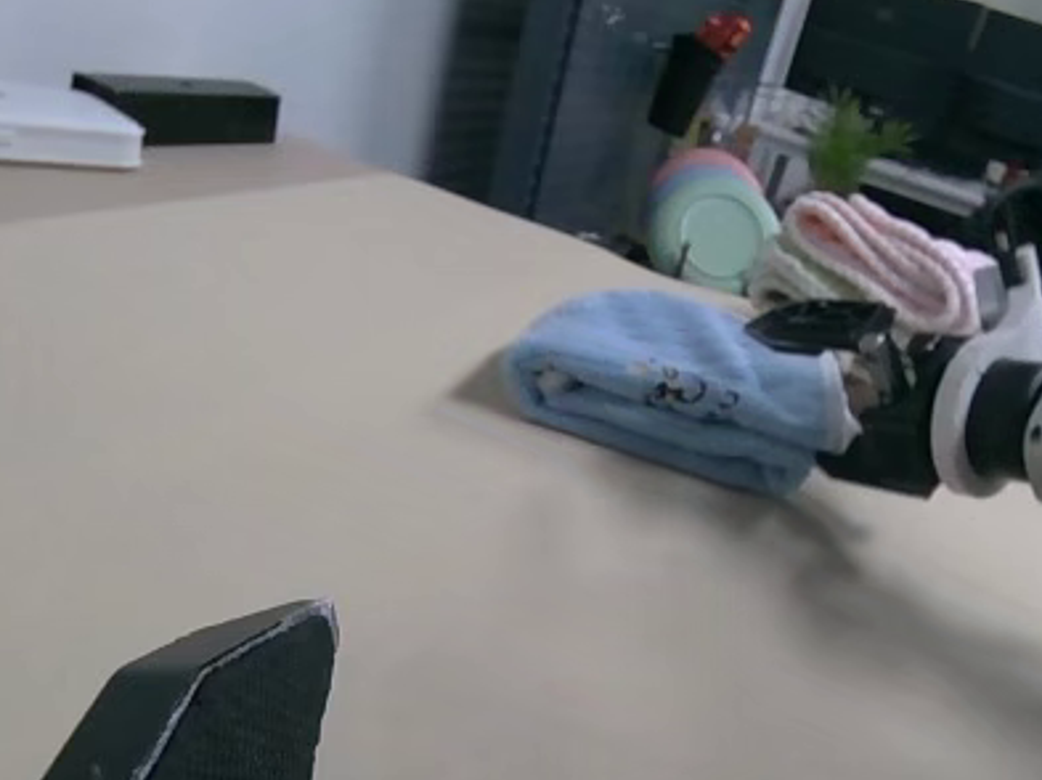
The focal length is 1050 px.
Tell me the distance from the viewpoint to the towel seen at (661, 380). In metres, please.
0.484 m
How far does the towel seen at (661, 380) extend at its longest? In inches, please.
6.1 in
